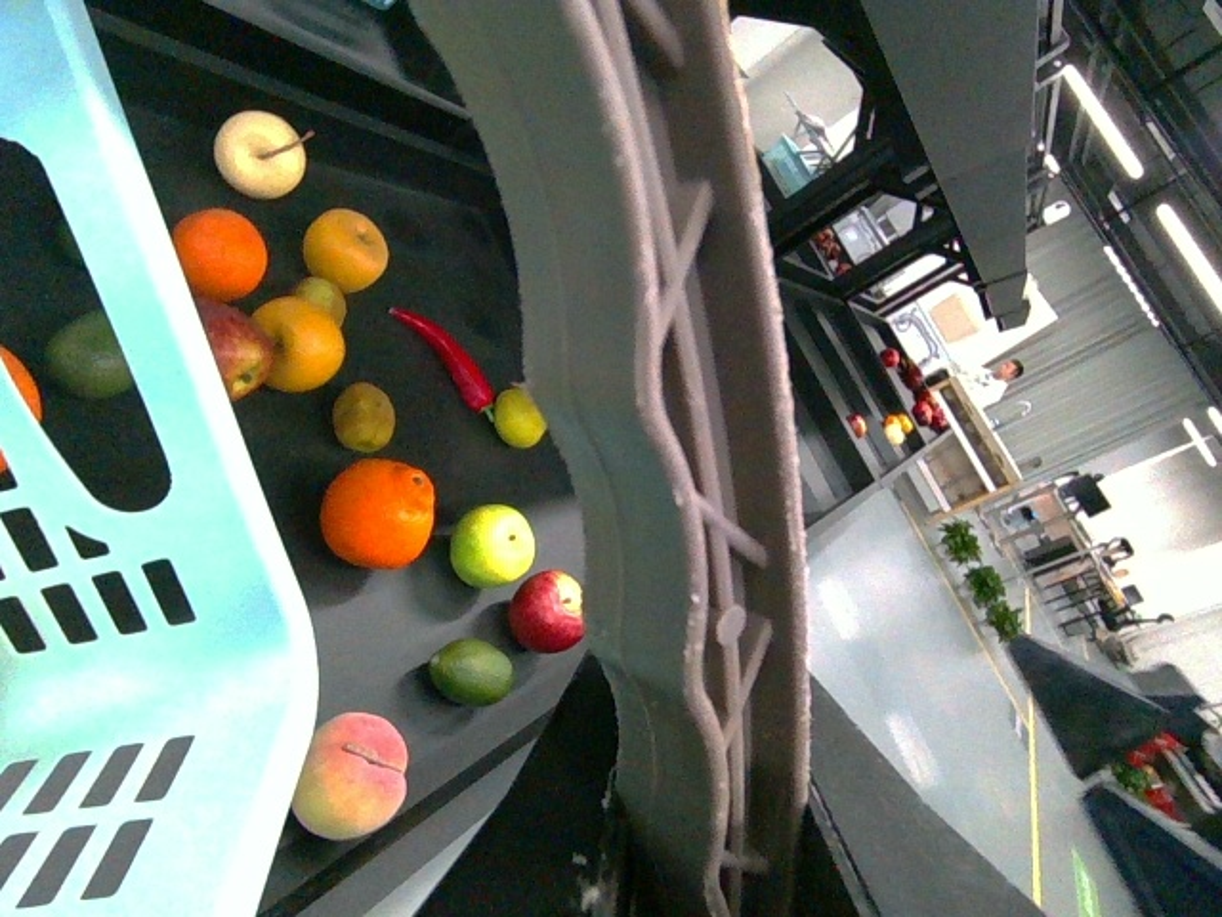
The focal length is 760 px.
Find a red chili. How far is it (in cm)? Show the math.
Pixel: (447, 358)
Edge pixels: (411, 312), (489, 406)
Size in the image = √((489 - 411)² + (406 - 312)²) = 122 px
Physical size ≈ 13.6 cm
Distance from the camera = focal length · physical size / size in the image = 760 · 13.6 / 122 = 84.7 cm
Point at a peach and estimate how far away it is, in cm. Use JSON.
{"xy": [350, 776], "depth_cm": 49.5}
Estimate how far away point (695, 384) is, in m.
0.063
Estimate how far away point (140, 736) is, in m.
0.230
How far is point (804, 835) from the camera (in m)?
0.066
